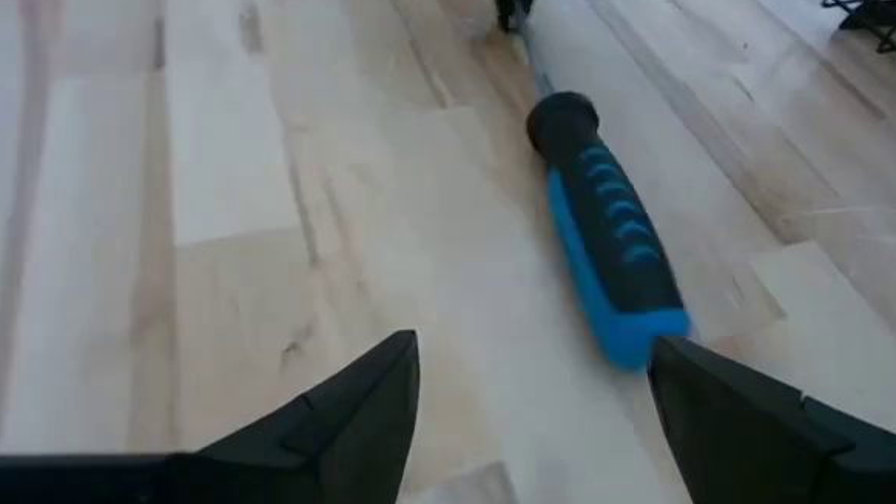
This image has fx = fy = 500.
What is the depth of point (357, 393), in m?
0.074
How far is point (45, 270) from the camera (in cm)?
16.4
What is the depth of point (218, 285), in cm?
17.1
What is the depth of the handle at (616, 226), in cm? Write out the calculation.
Real size ≈ 3.4 cm
Edge pixels: (561, 248), (647, 215)
Size in pixels = √((647 − 561)² + (248 − 215)²) = 92 px
Depth = focal length × real size ÷ size in pixels = 500 × 3.4 ÷ 92 = 18.5 cm
